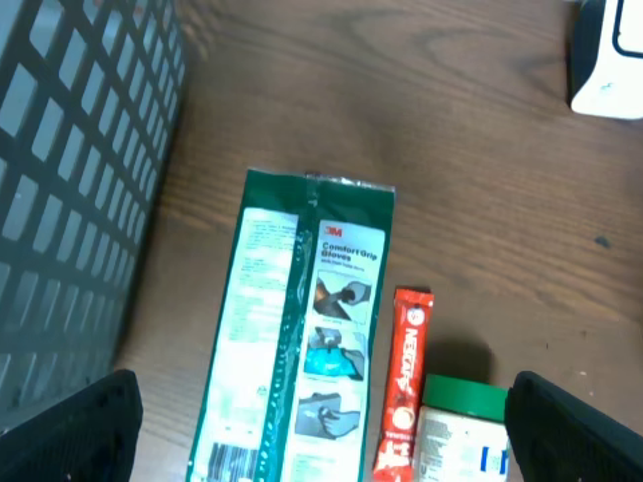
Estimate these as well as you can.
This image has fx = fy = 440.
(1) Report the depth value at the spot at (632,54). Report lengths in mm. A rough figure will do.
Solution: 393 mm
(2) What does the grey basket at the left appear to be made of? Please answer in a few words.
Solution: Grey plastic
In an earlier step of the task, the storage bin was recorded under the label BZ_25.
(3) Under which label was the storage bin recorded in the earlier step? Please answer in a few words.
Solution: Label BZ_25
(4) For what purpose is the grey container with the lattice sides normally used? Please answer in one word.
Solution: Storage
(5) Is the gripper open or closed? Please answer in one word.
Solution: Open
